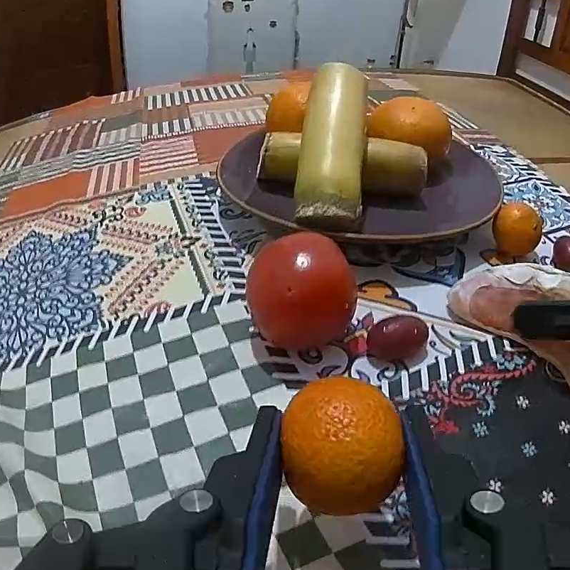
Prompt: If the small orange near 341,432 were pushed to the patterned cloth near 77,361, would it move closer to the viewer or farther from the viewer?
[a] farther
[b] closer
Response: [a]

Prompt: Relative to the small orange near 341,432, tell me if the dark round plate near 459,197 is right or left in the image.
[a] right
[b] left
Response: [a]

Prompt: is the dark round plate near 459,197 closer to the camera than the small orange near 341,432 or farther? select one please
[a] farther
[b] closer
Response: [a]

Prompt: Looking at the tomato near 301,281, would the small orange near 341,432 have to come closer to the camera or go farther from it to end up there?
[a] closer
[b] farther
Response: [b]

